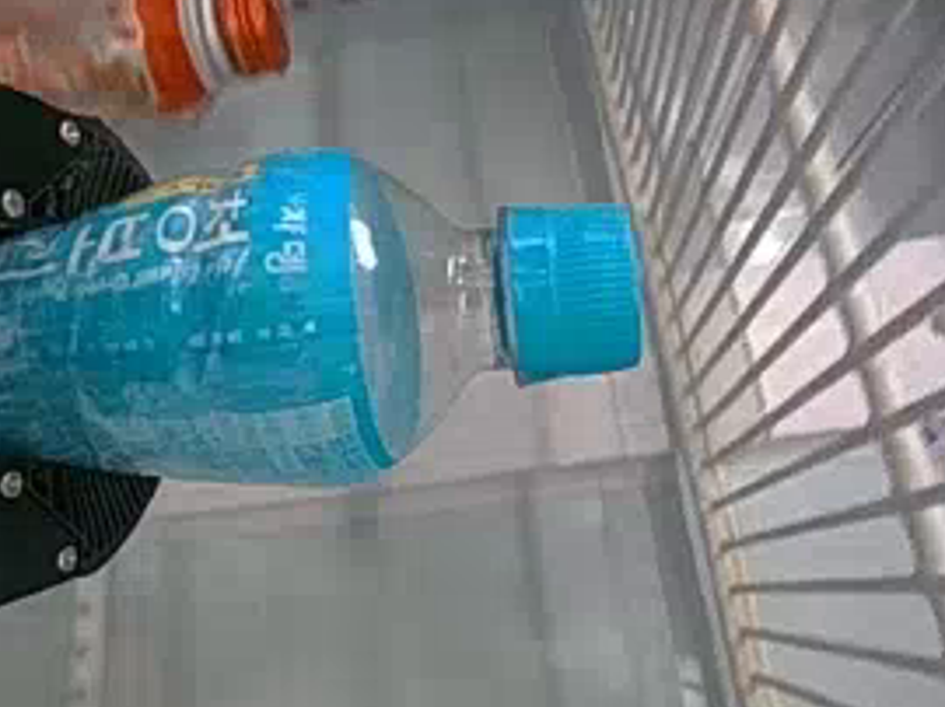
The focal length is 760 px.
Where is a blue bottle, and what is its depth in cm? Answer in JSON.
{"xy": [236, 334], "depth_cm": 11.3}
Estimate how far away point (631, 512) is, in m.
0.35
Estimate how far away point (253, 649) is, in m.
0.36
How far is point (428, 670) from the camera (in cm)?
34.5
